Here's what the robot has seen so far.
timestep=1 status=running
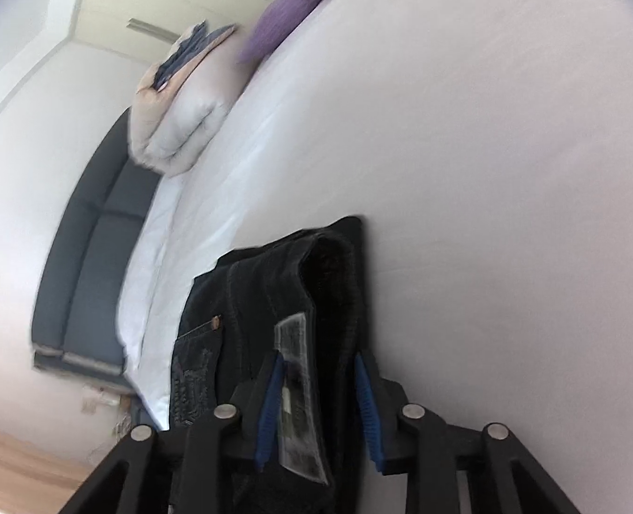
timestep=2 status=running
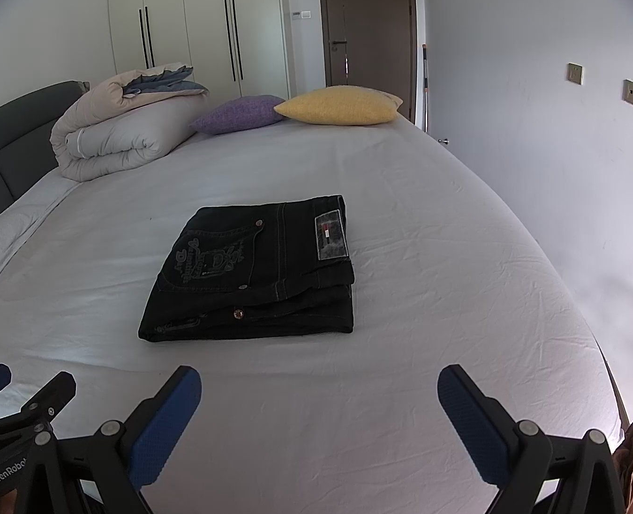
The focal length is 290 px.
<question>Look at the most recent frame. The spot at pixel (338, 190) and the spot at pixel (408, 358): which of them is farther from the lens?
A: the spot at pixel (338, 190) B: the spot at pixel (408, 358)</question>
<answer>A: the spot at pixel (338, 190)</answer>
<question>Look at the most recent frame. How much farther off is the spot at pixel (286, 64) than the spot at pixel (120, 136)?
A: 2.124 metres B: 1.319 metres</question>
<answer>B: 1.319 metres</answer>
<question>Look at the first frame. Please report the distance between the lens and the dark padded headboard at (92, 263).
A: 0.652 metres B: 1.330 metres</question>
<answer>B: 1.330 metres</answer>
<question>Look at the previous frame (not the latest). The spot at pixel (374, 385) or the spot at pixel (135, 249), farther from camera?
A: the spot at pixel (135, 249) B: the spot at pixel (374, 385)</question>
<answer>A: the spot at pixel (135, 249)</answer>
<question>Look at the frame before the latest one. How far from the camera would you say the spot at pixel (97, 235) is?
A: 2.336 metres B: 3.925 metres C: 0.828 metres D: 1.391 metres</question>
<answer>D: 1.391 metres</answer>
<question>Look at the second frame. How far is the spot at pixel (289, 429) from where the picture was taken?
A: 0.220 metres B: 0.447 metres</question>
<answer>A: 0.220 metres</answer>
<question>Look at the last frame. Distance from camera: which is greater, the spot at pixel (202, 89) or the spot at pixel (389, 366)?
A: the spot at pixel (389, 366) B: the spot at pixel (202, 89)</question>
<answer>B: the spot at pixel (202, 89)</answer>
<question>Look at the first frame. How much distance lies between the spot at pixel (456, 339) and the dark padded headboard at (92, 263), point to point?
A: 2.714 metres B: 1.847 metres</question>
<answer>B: 1.847 metres</answer>
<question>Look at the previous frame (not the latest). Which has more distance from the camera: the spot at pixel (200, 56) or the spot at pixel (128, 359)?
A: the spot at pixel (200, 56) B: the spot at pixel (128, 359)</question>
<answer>B: the spot at pixel (128, 359)</answer>
